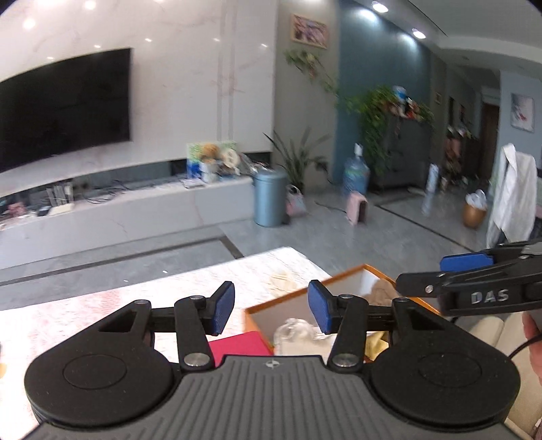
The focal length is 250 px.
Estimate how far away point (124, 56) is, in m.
1.18
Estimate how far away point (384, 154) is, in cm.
247.7
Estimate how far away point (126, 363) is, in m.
0.05
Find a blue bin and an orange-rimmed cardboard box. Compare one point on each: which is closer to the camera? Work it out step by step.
Blue bin: pixel (270, 182), depth ≈ 175.7 cm
Orange-rimmed cardboard box: pixel (264, 318), depth ≈ 40.8 cm
Depths: 40.8 < 175.7
Closer to the camera: orange-rimmed cardboard box
